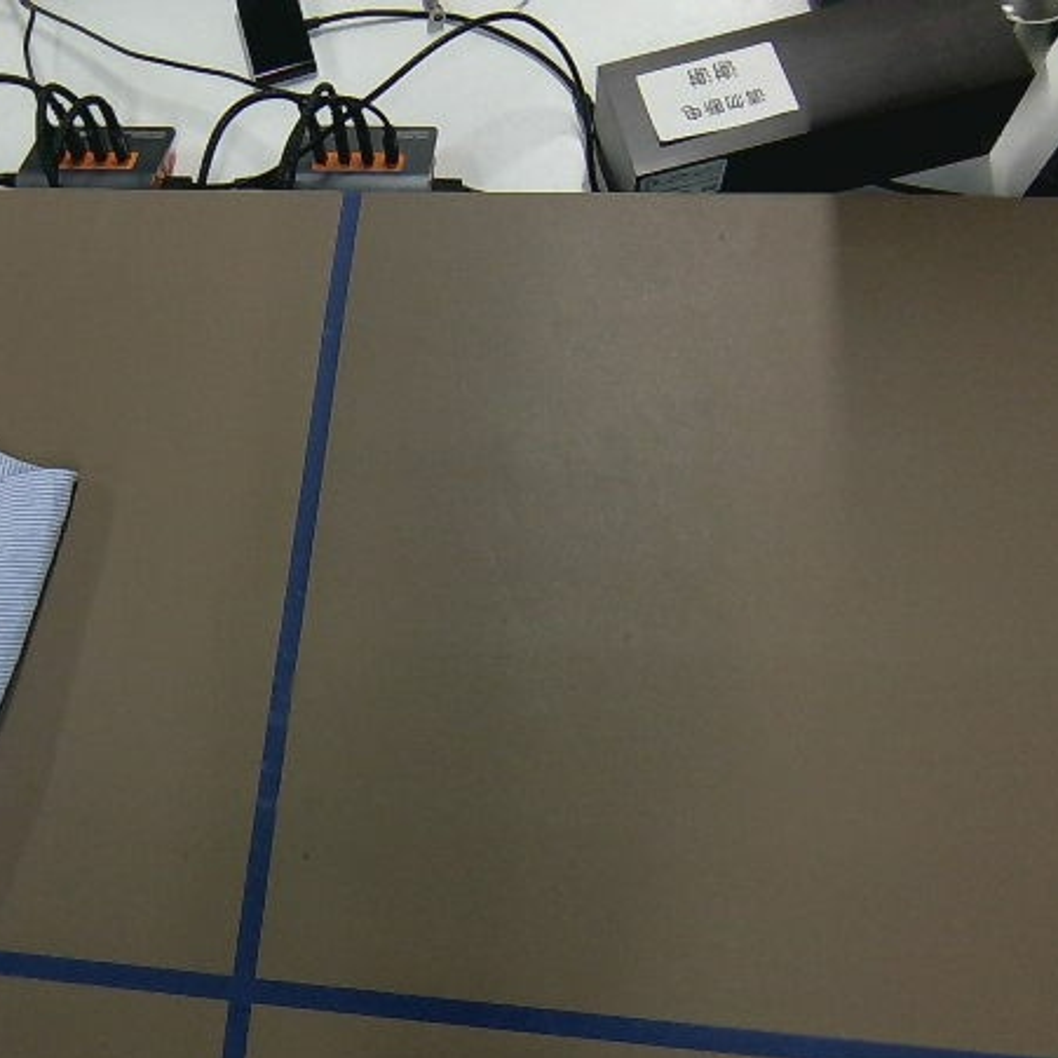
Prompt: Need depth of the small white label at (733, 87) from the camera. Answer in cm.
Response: Depth: 61 cm.

